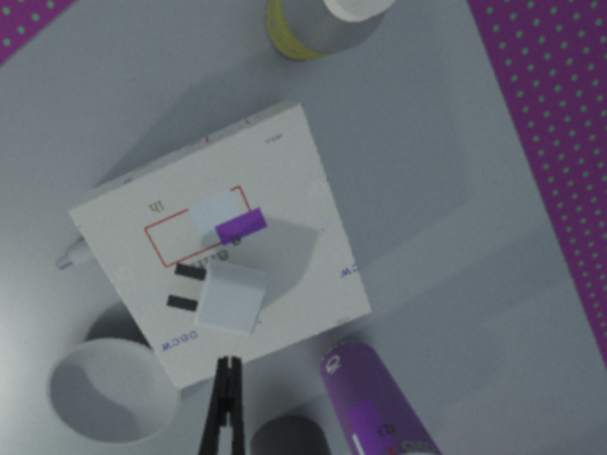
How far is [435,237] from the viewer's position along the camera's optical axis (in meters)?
0.364

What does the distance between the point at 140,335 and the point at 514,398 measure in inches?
14.01

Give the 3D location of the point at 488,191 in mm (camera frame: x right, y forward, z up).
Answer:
(138, 361, 25)

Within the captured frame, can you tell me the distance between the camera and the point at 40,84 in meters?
0.273

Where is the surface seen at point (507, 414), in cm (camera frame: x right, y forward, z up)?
(19.7, 43.9, -18.3)

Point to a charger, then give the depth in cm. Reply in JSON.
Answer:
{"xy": [224, 295], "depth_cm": 25.2}

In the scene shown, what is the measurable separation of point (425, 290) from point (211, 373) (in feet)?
0.626

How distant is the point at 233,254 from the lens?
0.272 m

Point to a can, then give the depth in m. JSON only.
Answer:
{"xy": [384, 433], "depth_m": 0.273}

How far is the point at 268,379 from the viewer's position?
373mm

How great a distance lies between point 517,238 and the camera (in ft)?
1.245

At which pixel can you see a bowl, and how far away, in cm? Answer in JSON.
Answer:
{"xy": [111, 392], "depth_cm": 34.1}

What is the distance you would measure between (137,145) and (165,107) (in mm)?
32

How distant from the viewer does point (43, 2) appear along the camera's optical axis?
0.947 meters

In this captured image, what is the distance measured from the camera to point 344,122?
0.323 meters

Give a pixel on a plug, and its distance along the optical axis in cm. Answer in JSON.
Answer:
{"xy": [76, 256], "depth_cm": 29.3}

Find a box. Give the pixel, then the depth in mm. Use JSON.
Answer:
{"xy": [235, 221], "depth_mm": 266}

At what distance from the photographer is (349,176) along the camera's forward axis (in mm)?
335
